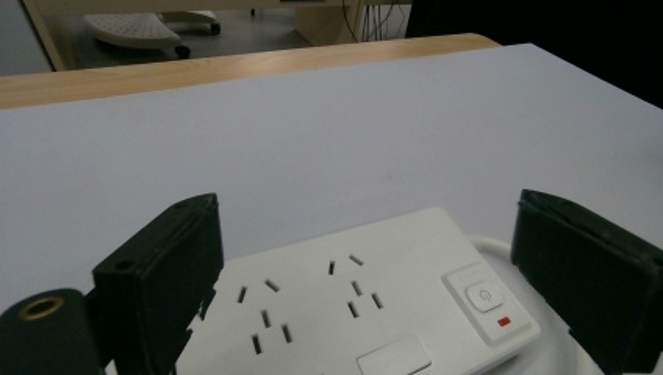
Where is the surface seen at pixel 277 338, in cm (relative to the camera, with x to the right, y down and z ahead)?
(-2.3, 6.3, 14.1)

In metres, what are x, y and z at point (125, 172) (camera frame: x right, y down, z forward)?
(-0.139, -0.010, 0.228)

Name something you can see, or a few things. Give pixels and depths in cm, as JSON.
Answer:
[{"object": "white power strip", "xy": [352, 313], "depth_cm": 15.3}]

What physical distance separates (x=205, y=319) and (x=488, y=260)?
0.560ft

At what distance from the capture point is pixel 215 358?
0.432 feet

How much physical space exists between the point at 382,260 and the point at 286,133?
0.150m

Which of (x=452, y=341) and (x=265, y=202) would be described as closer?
(x=452, y=341)

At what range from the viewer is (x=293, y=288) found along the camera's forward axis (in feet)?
0.517

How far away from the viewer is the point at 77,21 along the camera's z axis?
164.3cm

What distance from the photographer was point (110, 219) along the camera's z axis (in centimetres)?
20.0

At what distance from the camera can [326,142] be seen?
0.924ft

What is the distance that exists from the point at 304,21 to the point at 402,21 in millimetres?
568

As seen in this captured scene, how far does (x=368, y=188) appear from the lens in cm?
24.9

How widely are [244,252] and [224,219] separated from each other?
1.13 inches

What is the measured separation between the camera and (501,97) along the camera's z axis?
39.2 centimetres

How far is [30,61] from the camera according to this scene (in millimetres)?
1070

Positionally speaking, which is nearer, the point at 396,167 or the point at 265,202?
the point at 265,202

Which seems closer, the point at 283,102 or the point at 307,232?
the point at 307,232
